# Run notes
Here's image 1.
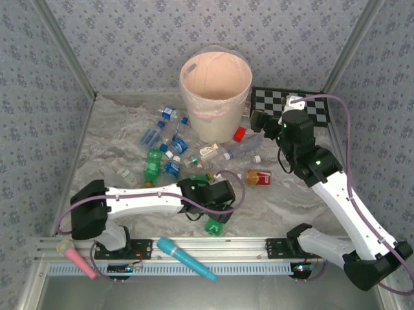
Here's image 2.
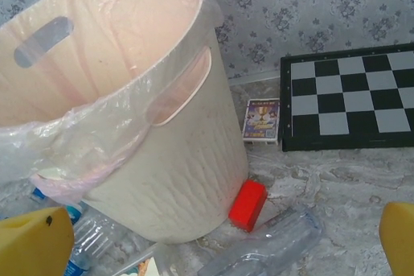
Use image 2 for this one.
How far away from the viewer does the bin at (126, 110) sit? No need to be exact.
23 centimeters
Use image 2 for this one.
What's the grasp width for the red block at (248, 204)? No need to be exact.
4 centimeters
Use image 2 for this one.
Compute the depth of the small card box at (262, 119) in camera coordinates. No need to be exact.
53 centimeters
